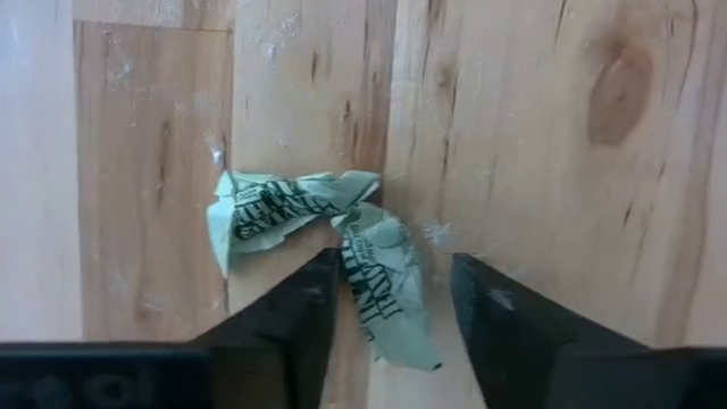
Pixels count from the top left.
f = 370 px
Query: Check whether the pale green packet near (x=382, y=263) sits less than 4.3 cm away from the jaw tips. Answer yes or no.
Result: yes
